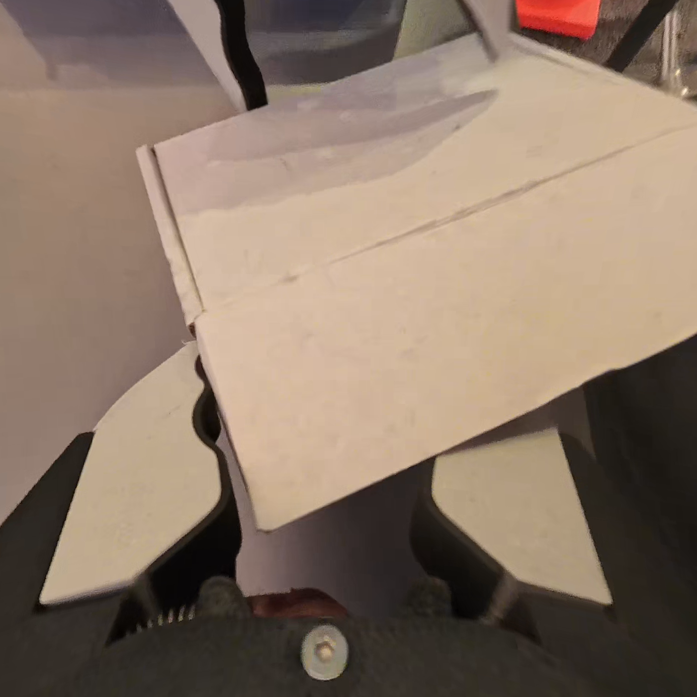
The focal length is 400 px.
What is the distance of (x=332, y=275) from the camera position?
4.10 inches

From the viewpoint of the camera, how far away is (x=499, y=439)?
8.6cm

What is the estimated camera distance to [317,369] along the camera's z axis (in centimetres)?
9.1

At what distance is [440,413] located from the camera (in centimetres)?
8.5

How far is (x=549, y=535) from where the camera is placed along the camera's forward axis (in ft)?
0.218

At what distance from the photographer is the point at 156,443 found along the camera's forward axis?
0.081 metres

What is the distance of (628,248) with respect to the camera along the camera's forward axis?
0.333ft

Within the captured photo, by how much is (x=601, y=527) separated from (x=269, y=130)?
0.151 meters

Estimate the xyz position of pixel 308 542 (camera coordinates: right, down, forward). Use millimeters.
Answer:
(-18, 86, 171)

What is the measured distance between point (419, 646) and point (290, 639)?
0.016 meters

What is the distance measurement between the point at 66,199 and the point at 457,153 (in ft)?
0.650

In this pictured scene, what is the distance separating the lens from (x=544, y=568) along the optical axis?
0.061 meters

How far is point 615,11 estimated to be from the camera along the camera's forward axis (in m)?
1.178

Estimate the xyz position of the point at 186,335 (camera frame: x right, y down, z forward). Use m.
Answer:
(-0.079, -0.006, 0.192)

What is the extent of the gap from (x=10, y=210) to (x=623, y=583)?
281 millimetres

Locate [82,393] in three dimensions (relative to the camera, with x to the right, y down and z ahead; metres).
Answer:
(-0.126, 0.022, 0.182)
